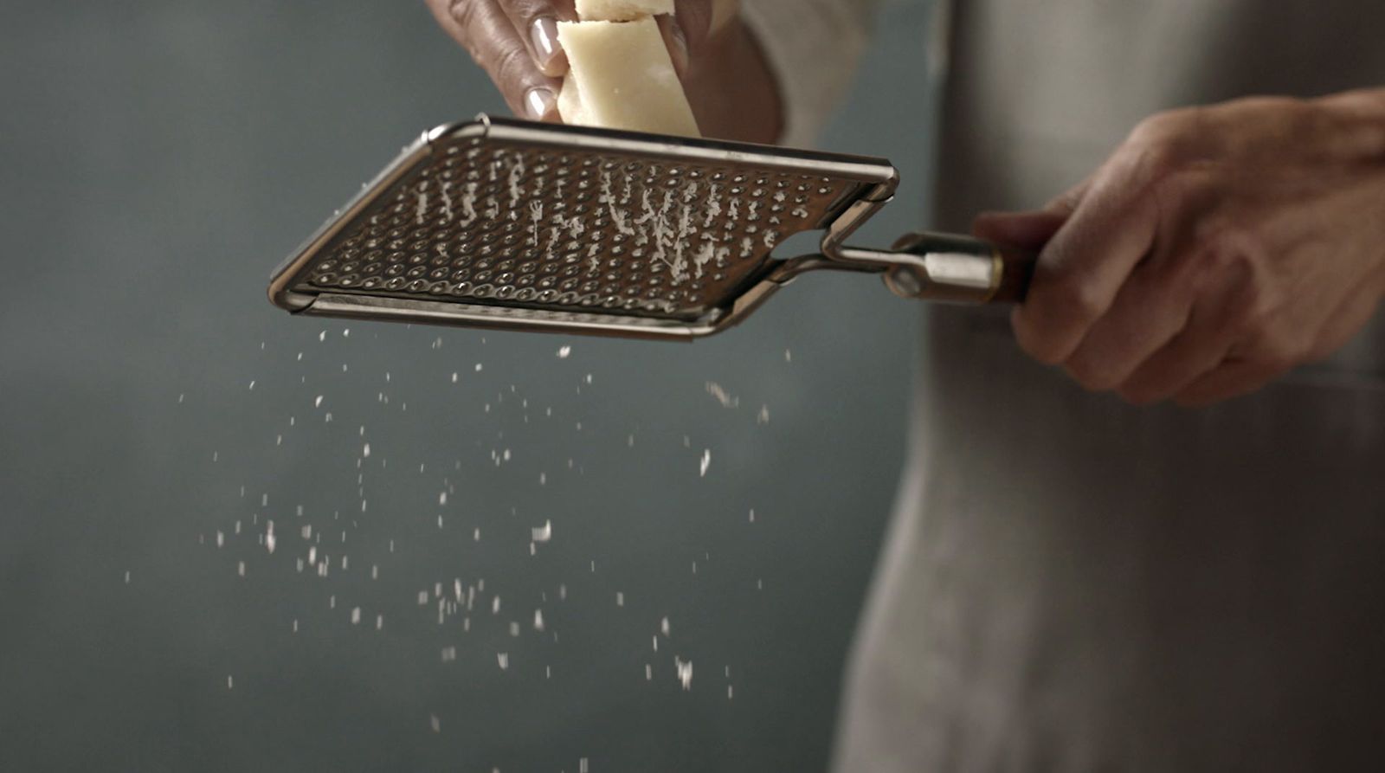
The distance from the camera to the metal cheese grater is 0.630 metres.
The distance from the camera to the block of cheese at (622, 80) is 0.610 metres.
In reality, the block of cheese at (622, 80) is 0.038 metres wide.
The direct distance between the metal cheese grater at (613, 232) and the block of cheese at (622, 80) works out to 0.051 metres.
